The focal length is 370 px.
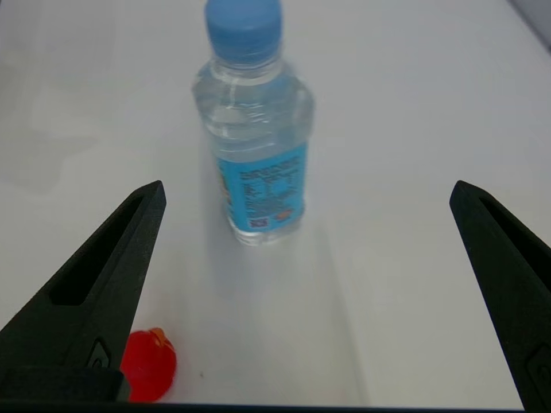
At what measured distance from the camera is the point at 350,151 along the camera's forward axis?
35.7cm

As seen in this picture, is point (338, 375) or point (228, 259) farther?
point (228, 259)

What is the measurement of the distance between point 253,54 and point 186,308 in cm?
19.2

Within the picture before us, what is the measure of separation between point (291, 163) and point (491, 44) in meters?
0.41

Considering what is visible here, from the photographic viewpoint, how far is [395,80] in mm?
414

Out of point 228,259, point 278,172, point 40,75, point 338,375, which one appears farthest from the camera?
point 40,75

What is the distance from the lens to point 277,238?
0.979 feet

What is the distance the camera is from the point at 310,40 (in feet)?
1.47

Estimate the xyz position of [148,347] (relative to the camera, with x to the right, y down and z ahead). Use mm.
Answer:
(-75, 83, 217)

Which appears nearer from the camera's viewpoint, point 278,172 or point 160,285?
point 278,172

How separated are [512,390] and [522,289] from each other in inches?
8.31

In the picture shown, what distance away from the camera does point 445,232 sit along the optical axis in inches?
12.19

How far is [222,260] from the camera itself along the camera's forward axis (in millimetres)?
292

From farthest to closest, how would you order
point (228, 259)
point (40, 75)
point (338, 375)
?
point (40, 75) → point (228, 259) → point (338, 375)

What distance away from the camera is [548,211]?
1.055 ft

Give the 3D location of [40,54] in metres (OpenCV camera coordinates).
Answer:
(-0.259, -0.167, 0.404)

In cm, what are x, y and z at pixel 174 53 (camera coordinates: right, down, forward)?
(-11.7, -17.6, 42.6)

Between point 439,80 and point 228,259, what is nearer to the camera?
point 228,259

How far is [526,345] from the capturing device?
0.275 feet

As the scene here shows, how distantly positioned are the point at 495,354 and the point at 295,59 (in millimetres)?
348

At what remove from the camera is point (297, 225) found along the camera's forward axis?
30.9 cm

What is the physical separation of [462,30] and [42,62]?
0.50m

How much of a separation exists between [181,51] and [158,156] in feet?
0.51
